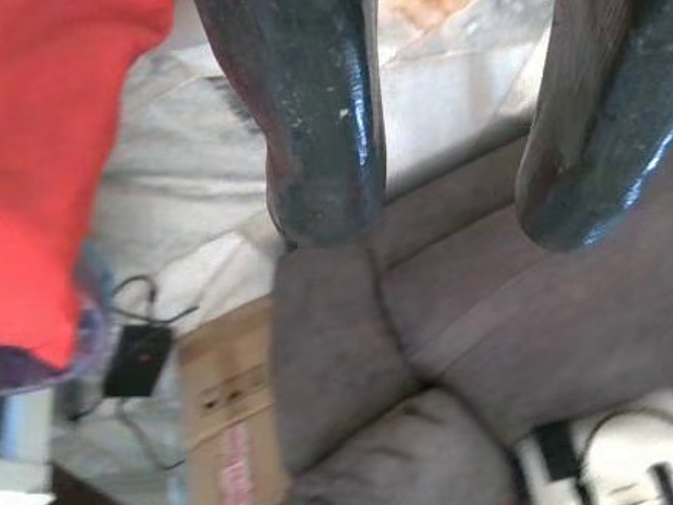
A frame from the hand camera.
Looking through the camera, pixel <454, 143> is about 1088 mm away.
Looking through the camera, pixel <11, 31> is about 442 mm away.
Looking through the camera, pixel <566, 33> is about 78 mm away.
Looking through the camera, pixel <629, 247> is about 796 mm away.
Looking through the camera, pixel <374, 69> is about 64 mm away.
Looking through the camera, pixel <141, 178> is about 999 mm away.
Along the camera's viewing axis, pixel <449, 401> is 828 mm out.
The real-world distance between pixel <374, 69> and pixel <629, 247> is approximately 835 mm.
